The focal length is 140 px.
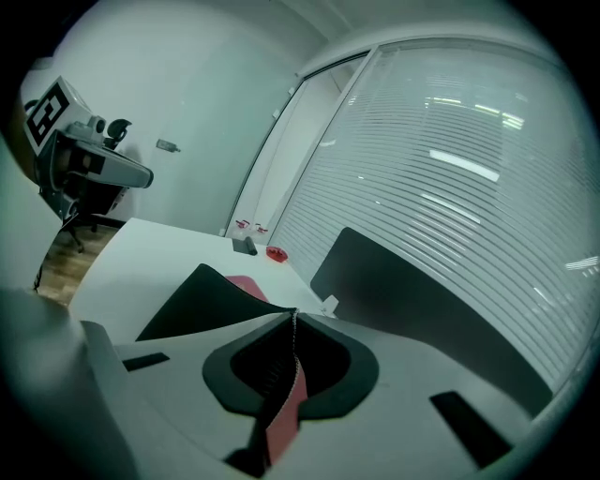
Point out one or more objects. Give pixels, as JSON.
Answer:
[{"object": "red strip", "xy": [285, 412]}]

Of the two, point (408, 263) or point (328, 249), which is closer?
point (408, 263)

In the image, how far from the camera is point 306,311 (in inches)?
14.63

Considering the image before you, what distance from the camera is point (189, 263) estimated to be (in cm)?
31.7

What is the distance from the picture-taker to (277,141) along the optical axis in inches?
58.52

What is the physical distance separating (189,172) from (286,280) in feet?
4.558

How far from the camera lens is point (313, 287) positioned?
18.18 inches

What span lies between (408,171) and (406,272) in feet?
1.002

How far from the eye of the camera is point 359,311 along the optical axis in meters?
0.344

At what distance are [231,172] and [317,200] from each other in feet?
3.839

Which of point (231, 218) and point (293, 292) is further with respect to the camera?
point (231, 218)

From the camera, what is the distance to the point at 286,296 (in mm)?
398

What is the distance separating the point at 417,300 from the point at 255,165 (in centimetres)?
163.6

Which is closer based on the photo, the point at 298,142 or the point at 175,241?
the point at 175,241

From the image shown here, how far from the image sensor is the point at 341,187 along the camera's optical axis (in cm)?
50.8

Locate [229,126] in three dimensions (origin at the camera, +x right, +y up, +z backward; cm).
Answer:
(-66.1, 111.6, -104.7)

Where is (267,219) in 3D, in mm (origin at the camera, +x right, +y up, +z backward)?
(-451, 340, -2019)

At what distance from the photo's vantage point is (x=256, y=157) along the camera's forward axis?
1341mm
